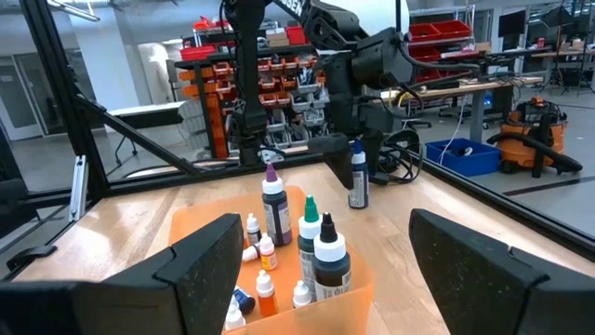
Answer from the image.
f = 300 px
So is the spot at pixel (553, 215) further from the camera than 100 cm, would you say? yes
So is the spot at pixel (387, 294) further from the camera than 20 cm, would you say? yes
So is the spot at pixel (240, 180) further from the camera than 33 cm, would you say? yes
So is the spot at pixel (33, 233) further from the camera than 500 cm, would you say? no
So is the spot at pixel (187, 123) further from the camera than 140 cm, would you say? yes
So is the spot at pixel (55, 270) further from the camera than 100 cm, would you say? no
What's the distance from my viewpoint to the spot at pixel (563, 316)? Tell me briefly. About 5.2 cm.
Between the spot at pixel (187, 123) and the spot at pixel (240, 180), what's the distance? Tell me briefly. Close to 215.6 cm.
